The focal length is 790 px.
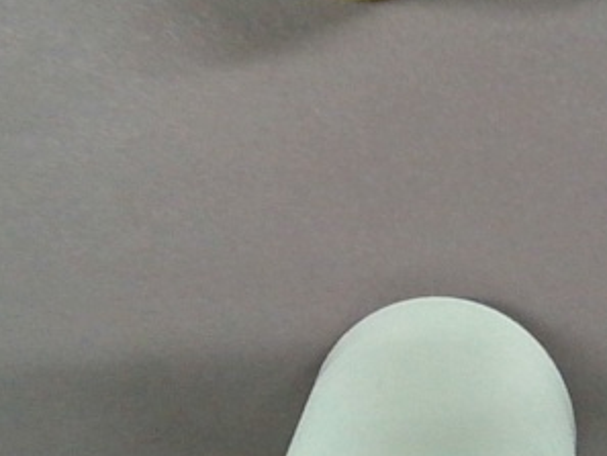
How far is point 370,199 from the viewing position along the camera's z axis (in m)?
0.212

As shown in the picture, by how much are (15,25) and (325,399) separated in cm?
13.4

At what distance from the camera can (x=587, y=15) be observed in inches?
7.56

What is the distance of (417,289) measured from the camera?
212 millimetres

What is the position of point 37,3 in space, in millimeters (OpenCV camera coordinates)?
(-69, -60, 227)

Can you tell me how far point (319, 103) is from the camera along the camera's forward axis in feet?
0.696

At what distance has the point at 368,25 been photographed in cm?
20.6

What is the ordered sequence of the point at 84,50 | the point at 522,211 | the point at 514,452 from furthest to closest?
the point at 84,50, the point at 522,211, the point at 514,452

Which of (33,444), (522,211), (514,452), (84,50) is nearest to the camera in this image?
(514,452)

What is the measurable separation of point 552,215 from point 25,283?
0.149 metres

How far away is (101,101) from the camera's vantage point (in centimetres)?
22.6

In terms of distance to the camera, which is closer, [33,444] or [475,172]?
[475,172]

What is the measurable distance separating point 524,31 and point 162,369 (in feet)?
0.447

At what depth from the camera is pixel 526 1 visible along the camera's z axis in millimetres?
195

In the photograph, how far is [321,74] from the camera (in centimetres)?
21.1

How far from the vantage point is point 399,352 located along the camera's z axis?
0.600ft

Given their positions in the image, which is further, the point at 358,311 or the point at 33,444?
the point at 33,444

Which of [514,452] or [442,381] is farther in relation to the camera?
[442,381]

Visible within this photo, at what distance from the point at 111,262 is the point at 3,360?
45 mm

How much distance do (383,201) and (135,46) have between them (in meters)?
0.077

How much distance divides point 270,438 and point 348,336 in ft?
0.136

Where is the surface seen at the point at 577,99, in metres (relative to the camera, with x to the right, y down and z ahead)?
(0.070, -0.033, 0.195)

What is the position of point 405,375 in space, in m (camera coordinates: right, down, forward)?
(0.022, 0.032, 0.169)
